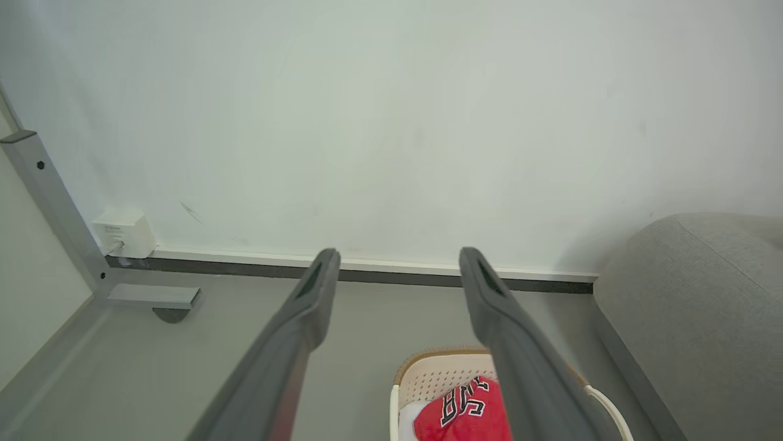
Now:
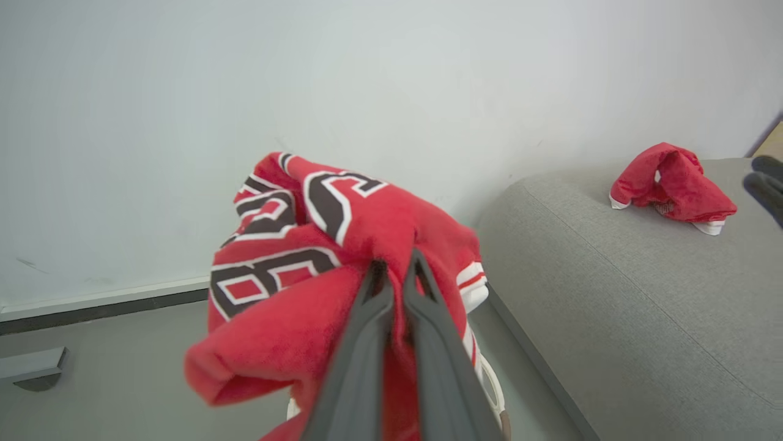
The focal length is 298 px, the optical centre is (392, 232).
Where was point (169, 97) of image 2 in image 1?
[340, 87]
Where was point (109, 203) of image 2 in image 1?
[267, 173]
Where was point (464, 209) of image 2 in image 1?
[588, 243]
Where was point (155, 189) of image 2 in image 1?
[306, 167]
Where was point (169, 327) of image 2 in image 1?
[281, 295]
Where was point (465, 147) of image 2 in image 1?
[605, 172]
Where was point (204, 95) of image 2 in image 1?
[368, 88]
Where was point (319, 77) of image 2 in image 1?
[472, 82]
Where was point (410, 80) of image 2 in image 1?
[561, 93]
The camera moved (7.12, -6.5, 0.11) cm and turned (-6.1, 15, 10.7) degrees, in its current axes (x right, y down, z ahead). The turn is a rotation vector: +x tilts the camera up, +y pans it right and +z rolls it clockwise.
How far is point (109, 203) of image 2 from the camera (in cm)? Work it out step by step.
Same point in image 1: (267, 173)
Lens distortion: too large to triangulate
Estimated depth ≈ 49.2 cm
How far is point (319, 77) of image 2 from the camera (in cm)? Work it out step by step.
Same point in image 1: (472, 82)
Lens distortion: small
Corrected for the turn = (472, 82) rotated by (6.1, -15, -10.7) degrees = (362, 38)
Disparity in x = 362 - 319 = 43 px
Pixels from centre = 362 - 392 = -30 px
Depth = (focal length · move right - pixels from centre · move ahead) / disparity = (298 · 7.12 - (-30) · 0.11) / 43 = (2121.76 - (-3.3)) / 43 = 2125.06 / 43 = 49.4 cm
